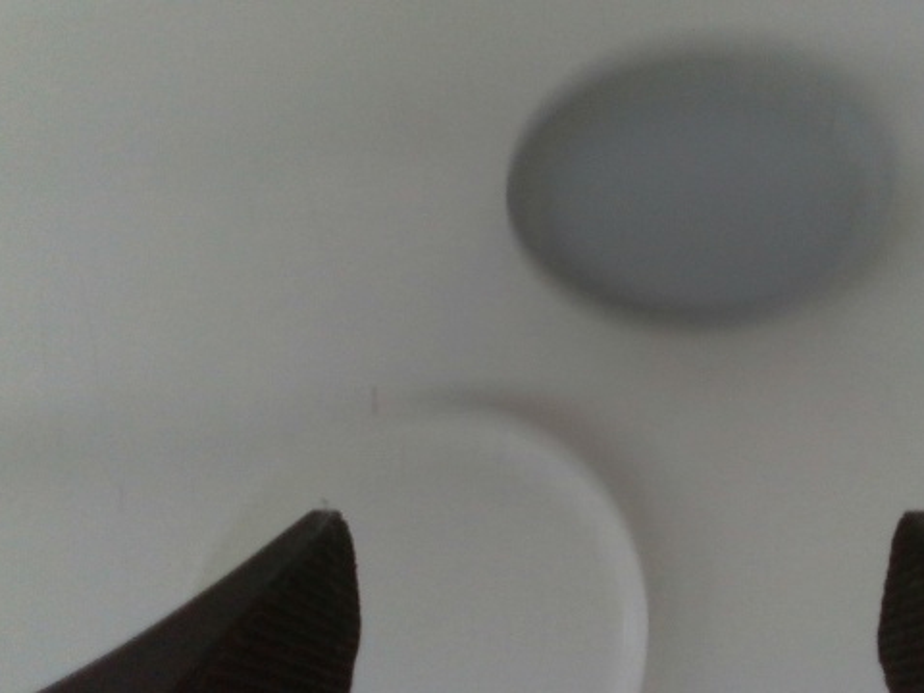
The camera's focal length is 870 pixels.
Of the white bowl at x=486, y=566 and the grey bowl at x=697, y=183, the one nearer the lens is the white bowl.
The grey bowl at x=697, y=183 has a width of 19.2 cm.
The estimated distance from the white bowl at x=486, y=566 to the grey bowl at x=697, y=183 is 21.5 cm.
